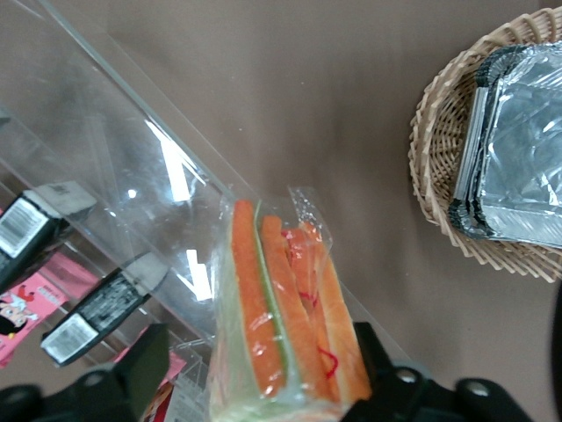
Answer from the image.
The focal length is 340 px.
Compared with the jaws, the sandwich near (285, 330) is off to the right.
